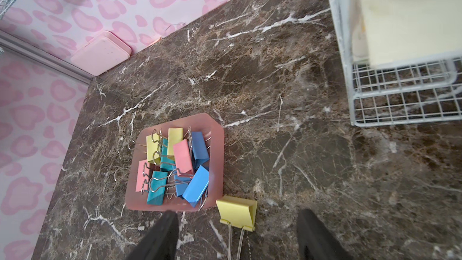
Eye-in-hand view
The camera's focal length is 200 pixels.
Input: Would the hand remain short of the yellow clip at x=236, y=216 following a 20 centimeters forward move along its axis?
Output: No
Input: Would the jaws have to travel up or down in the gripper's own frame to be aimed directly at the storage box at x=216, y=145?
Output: Down
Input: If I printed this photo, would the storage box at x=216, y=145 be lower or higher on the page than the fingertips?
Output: Higher
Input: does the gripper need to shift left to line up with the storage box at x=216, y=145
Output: Yes
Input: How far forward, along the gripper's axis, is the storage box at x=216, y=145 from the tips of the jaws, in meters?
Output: 0.184 meters
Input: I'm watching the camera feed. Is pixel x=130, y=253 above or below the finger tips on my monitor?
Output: Below
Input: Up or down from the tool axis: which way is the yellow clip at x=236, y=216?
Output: Down
